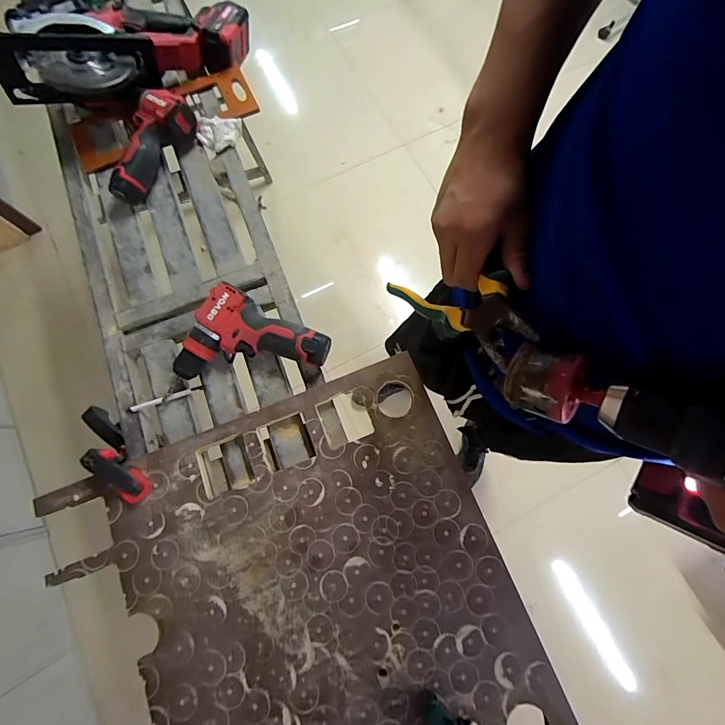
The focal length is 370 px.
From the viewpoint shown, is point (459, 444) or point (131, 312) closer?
point (131, 312)

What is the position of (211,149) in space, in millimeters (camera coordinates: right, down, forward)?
(-263, -370, 641)

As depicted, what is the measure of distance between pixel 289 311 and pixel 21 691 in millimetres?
1378

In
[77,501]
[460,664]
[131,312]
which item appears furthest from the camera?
[131,312]

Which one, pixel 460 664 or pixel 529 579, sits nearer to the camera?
pixel 460 664

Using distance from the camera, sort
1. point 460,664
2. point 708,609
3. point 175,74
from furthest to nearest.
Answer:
point 708,609 > point 175,74 > point 460,664

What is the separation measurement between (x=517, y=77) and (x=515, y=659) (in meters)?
0.59

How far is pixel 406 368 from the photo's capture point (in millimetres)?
523

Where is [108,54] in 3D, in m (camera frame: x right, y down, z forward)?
(-0.403, -0.488, 0.584)

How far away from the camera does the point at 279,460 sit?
20.40 inches

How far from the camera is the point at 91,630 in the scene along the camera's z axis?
119.4cm

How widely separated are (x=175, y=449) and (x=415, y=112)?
1782mm

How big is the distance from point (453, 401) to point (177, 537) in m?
0.41

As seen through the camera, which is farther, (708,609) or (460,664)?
(708,609)

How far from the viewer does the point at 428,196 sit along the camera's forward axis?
1.57 meters

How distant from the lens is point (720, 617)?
109.1cm

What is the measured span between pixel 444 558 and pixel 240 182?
66.0 cm

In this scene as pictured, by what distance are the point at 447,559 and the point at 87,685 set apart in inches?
55.62

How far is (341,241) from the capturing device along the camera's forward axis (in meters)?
1.55

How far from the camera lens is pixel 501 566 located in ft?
1.50

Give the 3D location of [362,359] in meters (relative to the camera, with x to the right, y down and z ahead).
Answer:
(0.001, -0.012, 1.418)

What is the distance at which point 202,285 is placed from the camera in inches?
22.99

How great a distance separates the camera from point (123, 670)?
1231 mm
